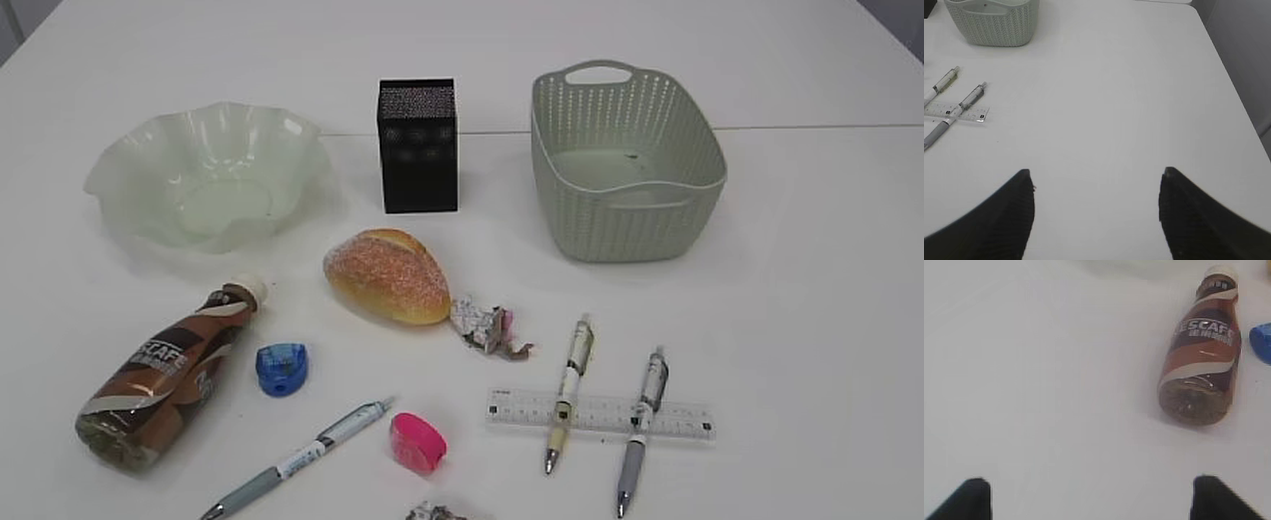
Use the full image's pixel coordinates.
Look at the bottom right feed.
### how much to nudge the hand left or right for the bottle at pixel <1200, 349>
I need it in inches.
3.4 in to the right, roughly.

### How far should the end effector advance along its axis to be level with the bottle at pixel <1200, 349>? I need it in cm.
27.3 cm in the pointing direction.

